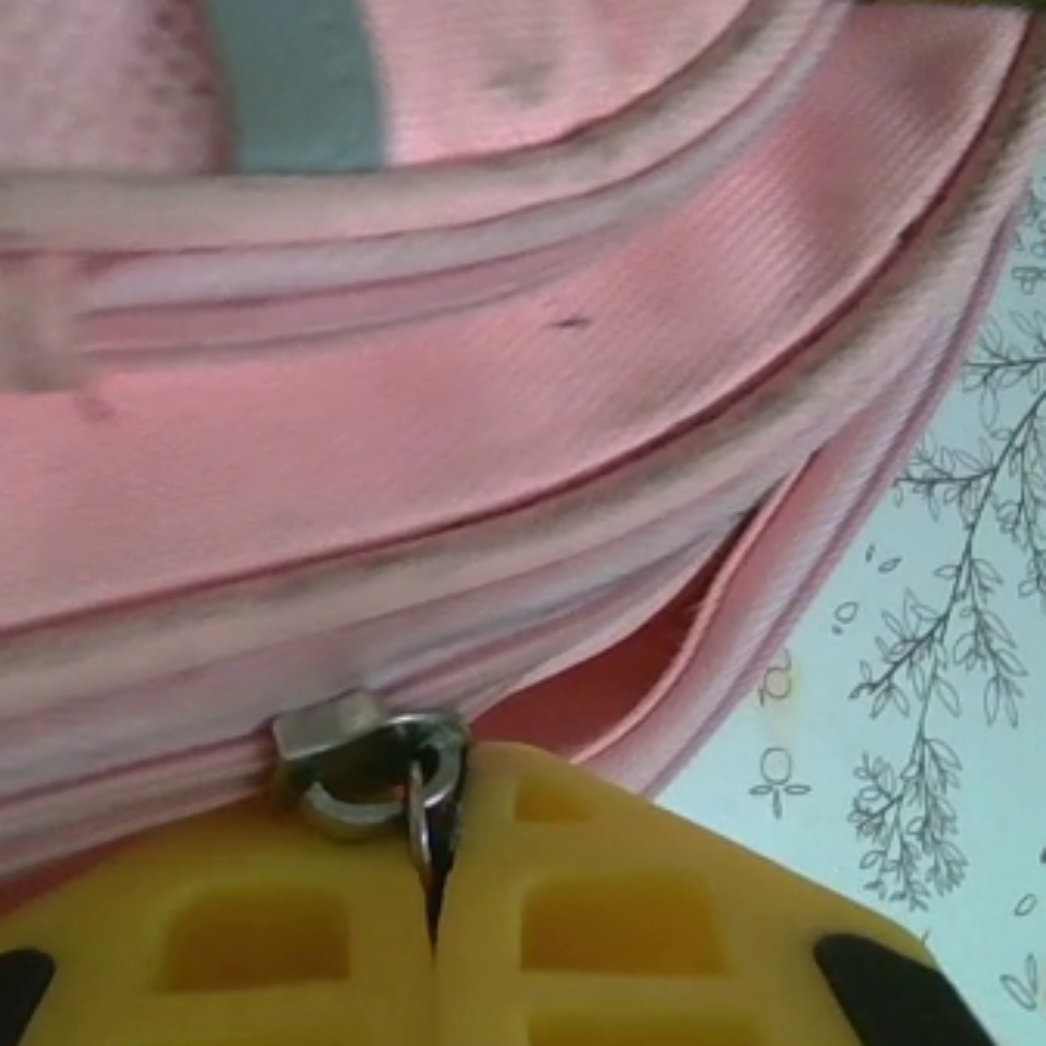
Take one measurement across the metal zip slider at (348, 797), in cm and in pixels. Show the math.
True size ≈ 1.2 cm
Edges: (274, 779), (458, 825)
Apparent size = √((458 - 274)² + (825 - 779)²) = 190 px
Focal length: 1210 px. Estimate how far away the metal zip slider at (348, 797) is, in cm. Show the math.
Depth = focal length · true size / apparent size = 1210 · 1.2 / 190 = 7.6 cm
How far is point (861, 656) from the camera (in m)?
0.202
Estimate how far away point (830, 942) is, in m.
0.063
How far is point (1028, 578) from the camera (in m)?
0.223
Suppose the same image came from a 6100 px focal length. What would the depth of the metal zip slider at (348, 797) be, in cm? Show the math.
Depth = focal length · true size / apparent size = 6100 · 1.2 / 190 = 38.5 cm
